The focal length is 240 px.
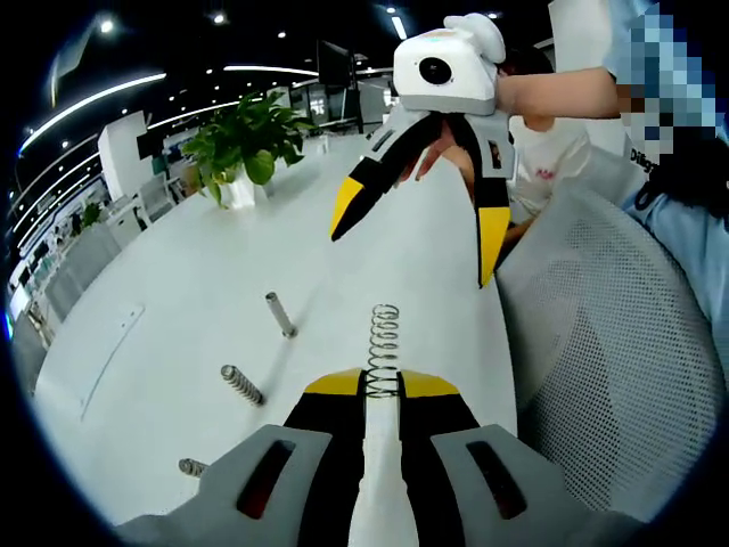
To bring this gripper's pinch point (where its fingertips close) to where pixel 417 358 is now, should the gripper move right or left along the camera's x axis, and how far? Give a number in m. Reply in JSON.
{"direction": "right", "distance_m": 0.036}

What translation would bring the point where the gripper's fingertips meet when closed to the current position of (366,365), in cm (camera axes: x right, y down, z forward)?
(-1.3, 3.4, 9.9)

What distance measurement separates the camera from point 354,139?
4.358 feet

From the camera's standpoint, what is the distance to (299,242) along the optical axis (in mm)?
404

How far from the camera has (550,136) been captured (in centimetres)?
51.0

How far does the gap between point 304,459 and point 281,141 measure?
0.657m

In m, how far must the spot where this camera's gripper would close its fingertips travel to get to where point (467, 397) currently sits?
0.111

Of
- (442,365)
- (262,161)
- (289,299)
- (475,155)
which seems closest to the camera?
(475,155)

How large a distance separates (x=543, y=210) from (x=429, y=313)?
187 millimetres

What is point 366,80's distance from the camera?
4.658 m

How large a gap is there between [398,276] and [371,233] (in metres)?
0.121

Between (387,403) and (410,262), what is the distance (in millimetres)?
198

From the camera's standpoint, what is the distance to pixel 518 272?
25.7 centimetres

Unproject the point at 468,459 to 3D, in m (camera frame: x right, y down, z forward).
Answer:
(0.023, 0.048, 0.043)

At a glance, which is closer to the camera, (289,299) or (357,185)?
(357,185)

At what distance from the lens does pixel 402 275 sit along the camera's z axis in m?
0.313

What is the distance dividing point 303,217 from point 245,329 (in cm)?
29.4

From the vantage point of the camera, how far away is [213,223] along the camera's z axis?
0.535 meters

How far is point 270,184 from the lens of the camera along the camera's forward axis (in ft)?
2.136

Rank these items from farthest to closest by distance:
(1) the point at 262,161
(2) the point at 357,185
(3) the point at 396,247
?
1. (1) the point at 262,161
2. (3) the point at 396,247
3. (2) the point at 357,185

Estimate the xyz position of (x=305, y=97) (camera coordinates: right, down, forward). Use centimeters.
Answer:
(-171.6, -415.2, 466.0)

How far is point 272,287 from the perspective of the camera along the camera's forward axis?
31.4cm

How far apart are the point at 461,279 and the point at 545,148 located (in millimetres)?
617

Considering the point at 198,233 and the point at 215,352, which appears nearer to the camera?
the point at 215,352

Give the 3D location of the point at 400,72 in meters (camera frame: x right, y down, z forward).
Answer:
(0.018, -0.142, 0.133)

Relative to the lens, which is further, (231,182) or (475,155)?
(231,182)

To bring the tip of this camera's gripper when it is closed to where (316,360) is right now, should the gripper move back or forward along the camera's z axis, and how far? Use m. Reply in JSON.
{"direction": "forward", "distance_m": 0.105}
